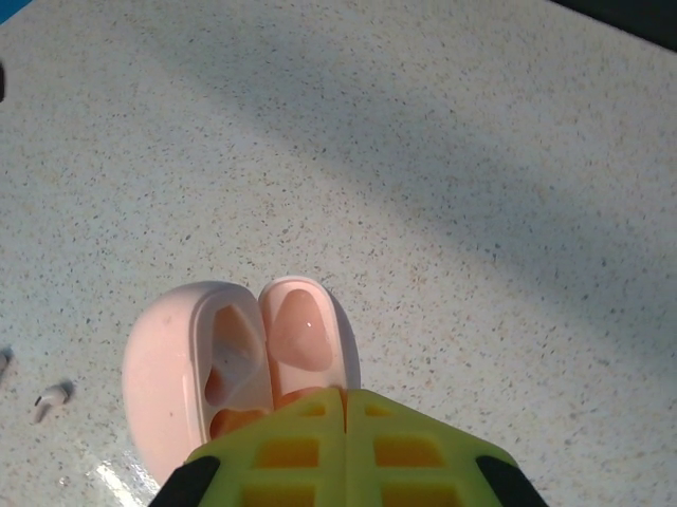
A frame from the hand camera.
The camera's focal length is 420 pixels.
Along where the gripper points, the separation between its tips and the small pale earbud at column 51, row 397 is 16.1 centimeters.
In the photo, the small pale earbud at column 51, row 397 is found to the left of the gripper.
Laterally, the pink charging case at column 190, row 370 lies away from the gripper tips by 2.9 centimeters left.
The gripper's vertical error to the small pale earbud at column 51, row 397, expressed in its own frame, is 15.9 centimeters down.
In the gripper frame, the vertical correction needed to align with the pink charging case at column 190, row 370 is 1.9 centimeters up.
